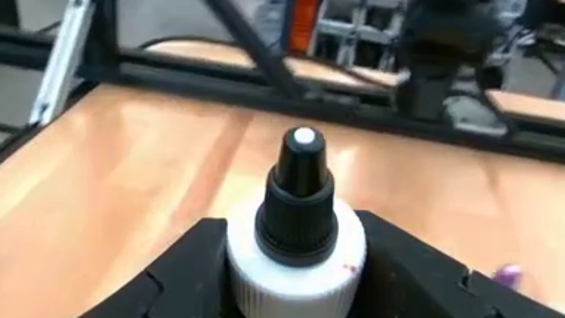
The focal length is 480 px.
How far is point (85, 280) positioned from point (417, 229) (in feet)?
0.815

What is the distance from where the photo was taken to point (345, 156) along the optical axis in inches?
18.37

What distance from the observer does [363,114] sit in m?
0.514

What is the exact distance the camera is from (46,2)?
3.126 meters

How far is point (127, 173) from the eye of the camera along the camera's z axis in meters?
0.395

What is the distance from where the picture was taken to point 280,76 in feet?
1.667

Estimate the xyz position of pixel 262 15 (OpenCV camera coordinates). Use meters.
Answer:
(-0.115, -0.786, 2.601)

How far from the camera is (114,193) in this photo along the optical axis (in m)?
0.372

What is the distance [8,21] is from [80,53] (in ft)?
8.649

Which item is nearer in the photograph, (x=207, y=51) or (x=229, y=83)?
(x=229, y=83)

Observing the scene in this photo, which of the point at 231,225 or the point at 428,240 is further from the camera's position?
the point at 428,240

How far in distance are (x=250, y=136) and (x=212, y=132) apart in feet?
0.126

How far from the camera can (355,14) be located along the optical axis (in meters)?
2.022

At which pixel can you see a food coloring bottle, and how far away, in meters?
(287, 278), 0.085 meters

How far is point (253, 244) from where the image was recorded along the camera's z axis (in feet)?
0.295

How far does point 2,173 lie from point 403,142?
37.7 centimetres

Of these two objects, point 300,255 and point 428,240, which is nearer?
point 300,255

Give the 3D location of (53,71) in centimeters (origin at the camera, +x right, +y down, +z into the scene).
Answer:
(-22.8, -8.7, 45.7)
